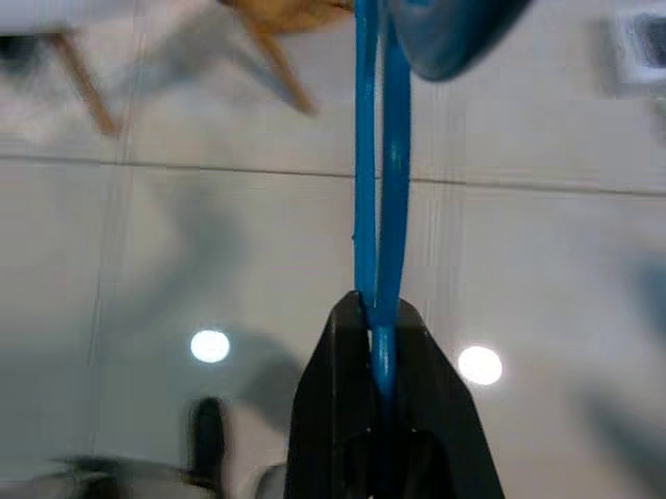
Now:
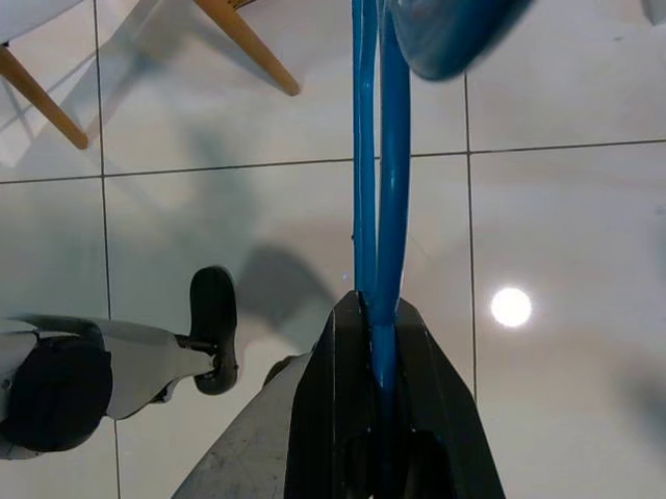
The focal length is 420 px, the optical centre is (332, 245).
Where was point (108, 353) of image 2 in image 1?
moved
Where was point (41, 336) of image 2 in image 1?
moved
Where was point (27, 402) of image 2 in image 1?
moved
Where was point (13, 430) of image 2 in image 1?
moved
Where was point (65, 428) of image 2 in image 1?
moved
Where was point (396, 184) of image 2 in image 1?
on the gripper
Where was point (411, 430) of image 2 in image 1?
on the gripper
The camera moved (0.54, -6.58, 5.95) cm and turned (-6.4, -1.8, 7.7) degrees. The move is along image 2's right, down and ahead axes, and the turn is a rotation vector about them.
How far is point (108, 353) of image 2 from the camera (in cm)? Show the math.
Match in image 1: it moved, so can't triangulate
Depth by eye ≈ 35.7 cm
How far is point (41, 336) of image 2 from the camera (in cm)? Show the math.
Match in image 1: it moved, so can't triangulate
Depth by eye ≈ 30.7 cm
